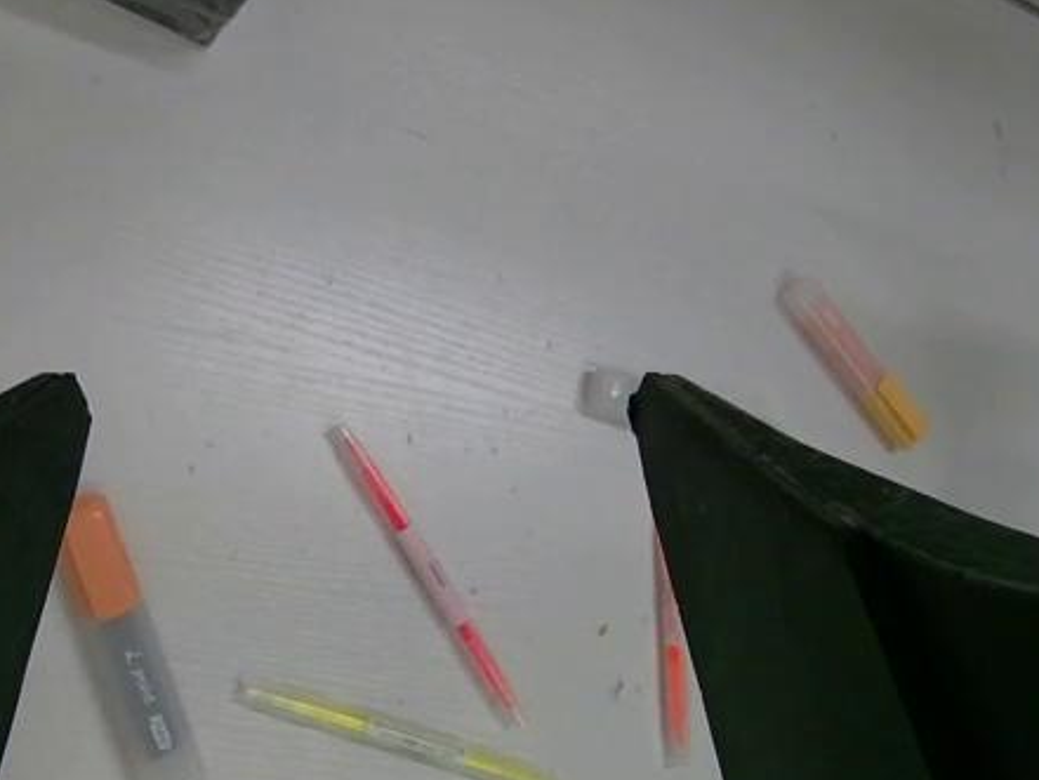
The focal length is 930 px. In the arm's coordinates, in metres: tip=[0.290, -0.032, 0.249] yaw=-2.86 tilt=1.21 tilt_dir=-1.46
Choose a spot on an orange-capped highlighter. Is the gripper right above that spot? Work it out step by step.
Orange-capped highlighter: at (156, 731)
Spot straight below the gripper: (141, 494)
Offset right in the image ≈ 0.010 m
Offset up in the image ≈ -0.086 m
Image right, in the arm's axes = (cos(yaw), sin(yaw)) = (cos(-2.86), sin(-2.86)) = (-0.961, -0.278)
Image up, in the arm's axes = (-sin(yaw), cos(yaw)) = (0.278, -0.961)
Move = offset right × image right + offset up × image up = 0.010 × (-0.961, -0.278) + (-0.086) × (0.278, -0.961) = (-0.034, 0.080) m
New position = tip + move = (0.290, -0.032) + (-0.034, 0.080) = (0.256, 0.048) m
Length of the move = √((-0.034)² + 0.080²) = 0.087 m
Lined up (within 0.02 m)? 0.087 ≥ 0.02, so no
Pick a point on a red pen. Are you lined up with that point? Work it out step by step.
Red pen: at (375, 484)
Spot straight below the gripper: (141, 494)
Offset right in the image ≈ 0.098 m
Offset up in the image ≈ 0.006 m
Image right, in the arm's axes = (cos(yaw), sin(yaw)) = (cos(-2.86), sin(-2.86)) = (-0.961, -0.278)
Image up, in the arm's axes = (-sin(yaw), cos(yaw)) = (0.278, -0.961)
Move = offset right × image right + offset up × image up = 0.098 × (-0.961, -0.278) + 0.006 × (0.278, -0.961) = (-0.093, -0.033) m
New position = tip + move = (0.290, -0.032) + (-0.093, -0.033) = (0.197, -0.065) m
Length of the move = √((-0.093)² + (-0.033)²) = 0.099 m
Lined up (within 0.02 m)? 0.099 ≥ 0.02, so no
